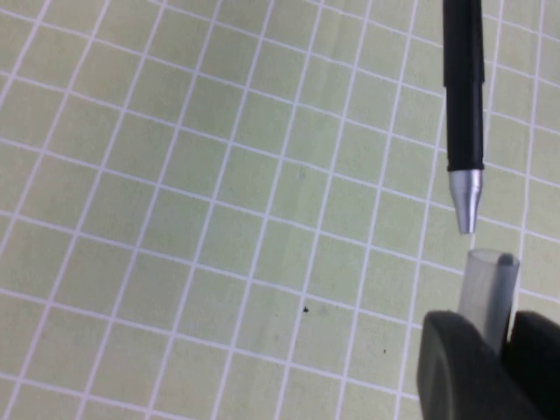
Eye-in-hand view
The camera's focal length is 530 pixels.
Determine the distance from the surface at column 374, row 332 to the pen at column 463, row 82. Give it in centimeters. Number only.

27.3

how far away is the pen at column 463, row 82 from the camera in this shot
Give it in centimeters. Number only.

12.7

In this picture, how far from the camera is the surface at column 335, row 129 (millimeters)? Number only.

420

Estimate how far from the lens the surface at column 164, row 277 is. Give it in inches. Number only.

14.1

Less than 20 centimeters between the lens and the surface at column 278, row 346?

no

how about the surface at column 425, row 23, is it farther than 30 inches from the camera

no

